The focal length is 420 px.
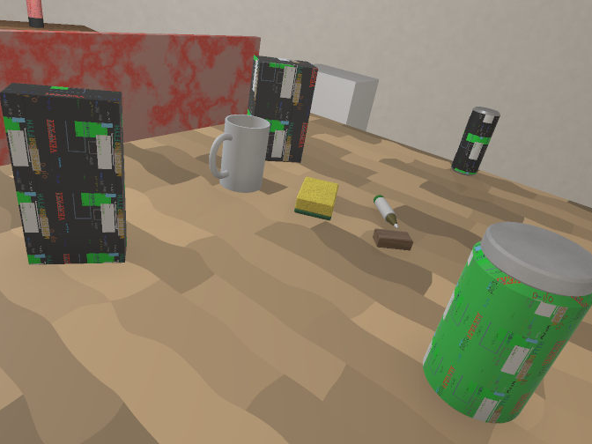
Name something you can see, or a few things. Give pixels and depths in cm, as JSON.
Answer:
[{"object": "box", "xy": [68, 172], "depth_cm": 38.3}, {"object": "mug", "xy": [241, 153], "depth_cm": 61.9}, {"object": "marker", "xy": [386, 210], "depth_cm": 64.5}, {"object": "sponge", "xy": [316, 198], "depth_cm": 61.4}]

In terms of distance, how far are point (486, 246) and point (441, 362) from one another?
10.8 cm

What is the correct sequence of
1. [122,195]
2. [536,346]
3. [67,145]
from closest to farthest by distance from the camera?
[536,346]
[67,145]
[122,195]

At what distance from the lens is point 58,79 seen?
78.5cm

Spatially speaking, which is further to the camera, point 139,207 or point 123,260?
point 139,207

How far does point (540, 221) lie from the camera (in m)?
0.748

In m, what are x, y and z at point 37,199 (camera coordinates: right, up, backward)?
(-0.248, 0.022, -0.387)

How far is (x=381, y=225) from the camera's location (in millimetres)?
634

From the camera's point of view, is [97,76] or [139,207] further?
[97,76]

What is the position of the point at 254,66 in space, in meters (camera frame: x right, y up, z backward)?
(-0.075, 0.276, -0.739)

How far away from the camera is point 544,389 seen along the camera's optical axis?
398mm

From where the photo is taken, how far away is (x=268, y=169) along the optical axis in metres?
0.750

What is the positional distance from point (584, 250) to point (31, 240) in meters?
0.487

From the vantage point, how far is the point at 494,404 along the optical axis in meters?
0.336

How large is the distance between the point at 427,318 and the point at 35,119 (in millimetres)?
430

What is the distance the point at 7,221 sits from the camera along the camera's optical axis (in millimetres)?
477

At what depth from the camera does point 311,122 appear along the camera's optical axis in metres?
1.068

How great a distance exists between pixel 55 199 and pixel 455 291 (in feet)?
1.225
